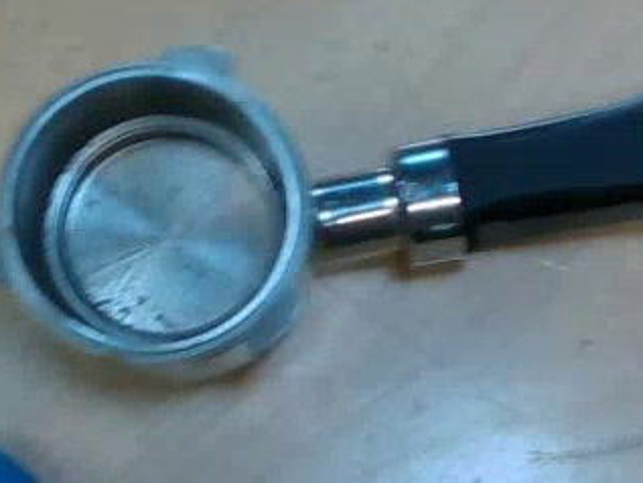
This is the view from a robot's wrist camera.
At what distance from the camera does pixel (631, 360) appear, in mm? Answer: The camera is 266 millimetres from pixel (631, 360).
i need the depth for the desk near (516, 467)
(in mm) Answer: Close to 258 millimetres.
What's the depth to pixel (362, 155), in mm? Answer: The depth is 278 millimetres.
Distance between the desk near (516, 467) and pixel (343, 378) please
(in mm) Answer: The distance is about 41 millimetres.
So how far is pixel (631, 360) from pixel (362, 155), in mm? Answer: It comes to 75 millimetres.
